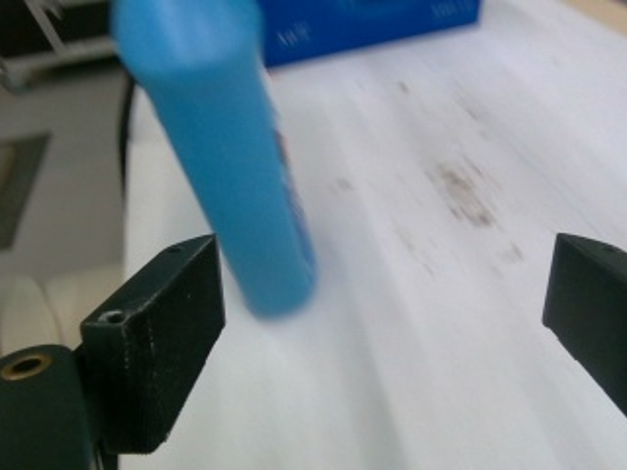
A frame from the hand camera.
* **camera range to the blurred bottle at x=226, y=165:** 16.5 centimetres
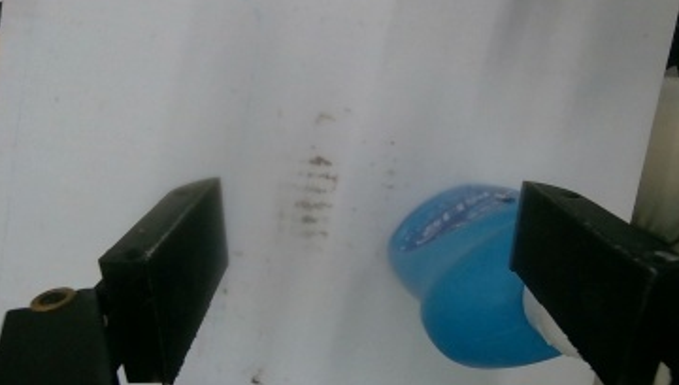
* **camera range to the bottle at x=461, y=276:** 16.1 centimetres
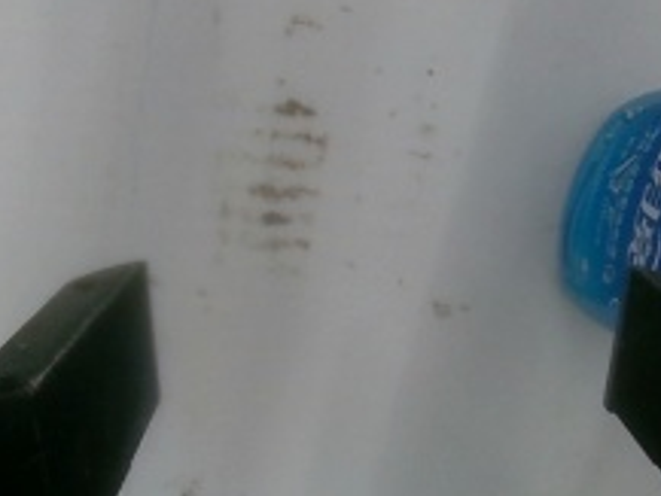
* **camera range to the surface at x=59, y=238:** 28.0 centimetres
